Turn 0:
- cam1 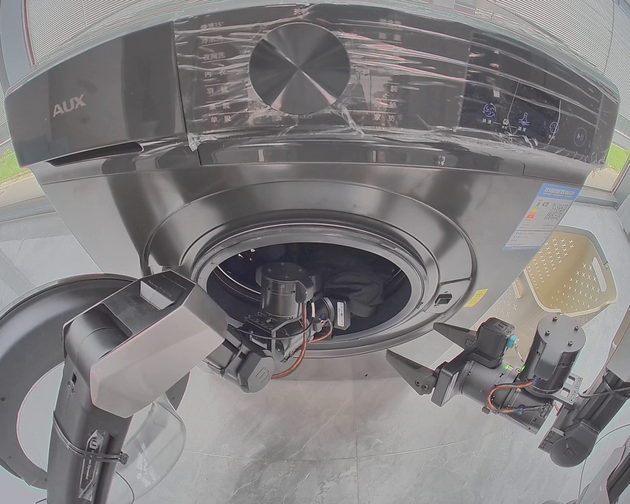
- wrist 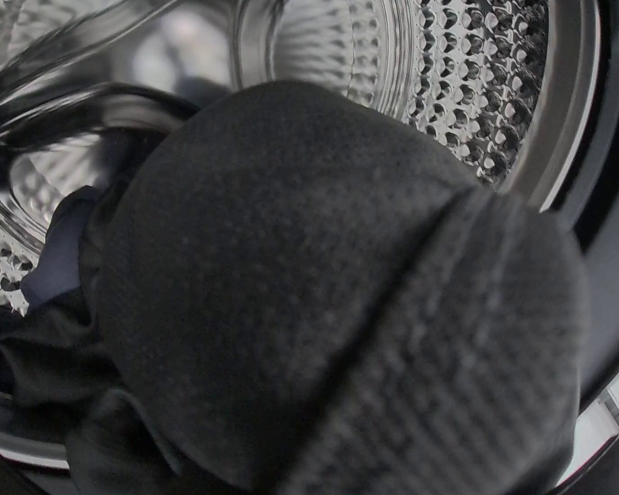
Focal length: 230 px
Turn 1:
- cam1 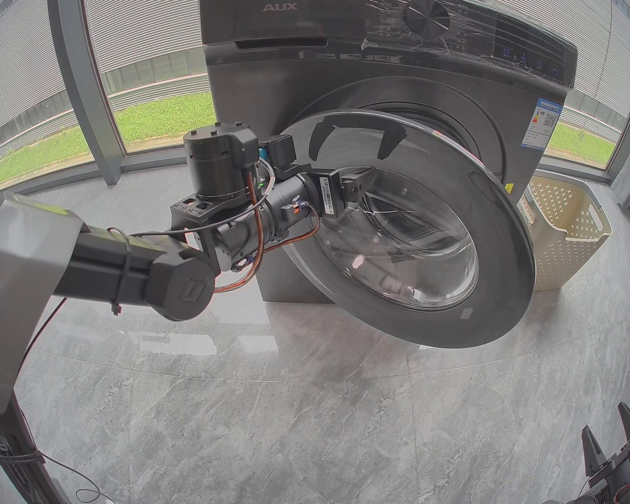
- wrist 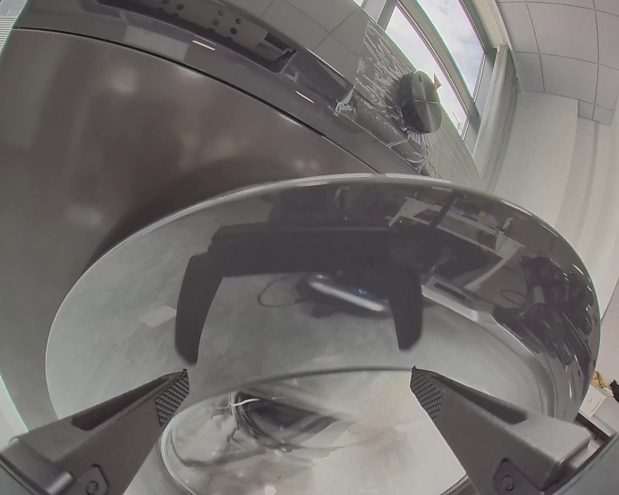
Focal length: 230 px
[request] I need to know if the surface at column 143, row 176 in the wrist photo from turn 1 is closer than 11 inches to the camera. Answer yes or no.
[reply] Yes
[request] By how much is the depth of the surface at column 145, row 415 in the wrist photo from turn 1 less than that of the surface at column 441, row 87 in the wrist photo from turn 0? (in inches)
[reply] 6.2 inches
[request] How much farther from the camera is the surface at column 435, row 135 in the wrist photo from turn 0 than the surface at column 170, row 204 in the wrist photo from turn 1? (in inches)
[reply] 4.4 inches
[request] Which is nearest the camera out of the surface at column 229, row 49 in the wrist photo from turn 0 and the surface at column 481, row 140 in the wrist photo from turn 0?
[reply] The surface at column 229, row 49 in the wrist photo from turn 0
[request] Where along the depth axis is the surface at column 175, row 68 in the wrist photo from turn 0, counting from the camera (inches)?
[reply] Approximately 5.3 inches
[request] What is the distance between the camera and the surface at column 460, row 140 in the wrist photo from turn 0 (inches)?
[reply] Approximately 8.3 inches
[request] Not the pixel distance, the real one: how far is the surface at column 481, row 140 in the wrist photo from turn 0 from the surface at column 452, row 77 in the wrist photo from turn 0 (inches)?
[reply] Approximately 3.1 inches
